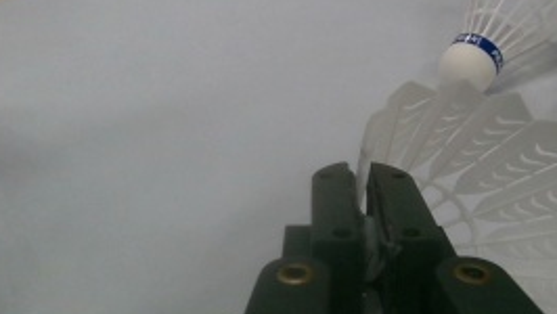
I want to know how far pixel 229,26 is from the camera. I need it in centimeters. 27.7 cm.
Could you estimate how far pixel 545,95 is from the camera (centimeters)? 20.8 cm.
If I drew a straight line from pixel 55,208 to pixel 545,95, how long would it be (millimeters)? 225 mm.
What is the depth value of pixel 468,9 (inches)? 8.5 in.
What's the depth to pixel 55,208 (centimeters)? 19.3 cm.
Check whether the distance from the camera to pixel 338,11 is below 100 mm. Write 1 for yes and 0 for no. 0
